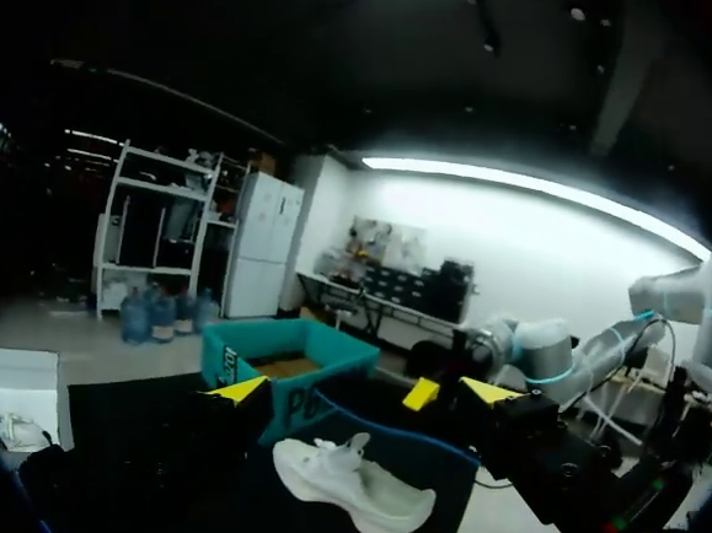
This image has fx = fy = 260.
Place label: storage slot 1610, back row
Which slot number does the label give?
1610
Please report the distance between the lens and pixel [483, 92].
About 2.171 meters
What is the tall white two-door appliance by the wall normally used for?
Keeping food and drinks cold.
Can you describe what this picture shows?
A white shoe lies on a dark surface beside a teal bin, with gripper parts with yellow tips in front and shelves, a white fridge, water jugs and a robot arm in the room behind.
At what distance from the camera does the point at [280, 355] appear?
About 0.791 meters
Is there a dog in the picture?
No, there isn't.
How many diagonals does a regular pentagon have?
A regular pentagon has five diagonals.
